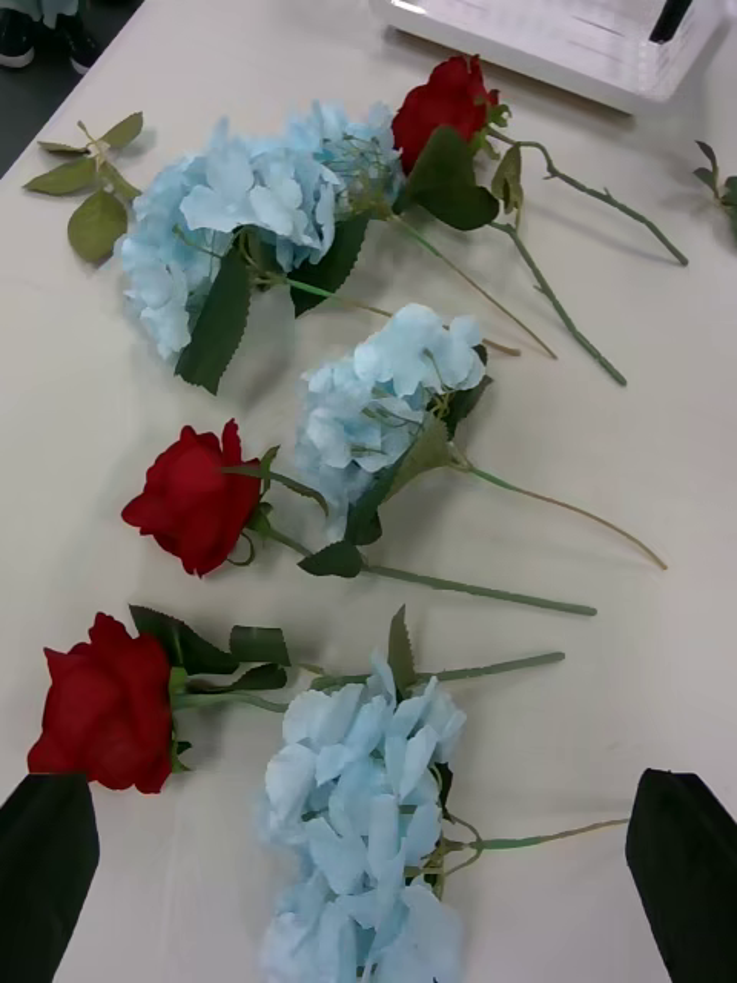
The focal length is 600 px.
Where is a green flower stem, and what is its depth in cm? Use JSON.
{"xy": [605, 195], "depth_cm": 60.7}
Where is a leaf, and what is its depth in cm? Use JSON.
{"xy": [95, 226], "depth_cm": 47.0}
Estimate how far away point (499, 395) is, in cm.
48.2
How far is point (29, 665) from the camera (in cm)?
33.8
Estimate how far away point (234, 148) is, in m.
0.376
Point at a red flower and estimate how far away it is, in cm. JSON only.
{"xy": [188, 499], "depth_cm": 33.5}
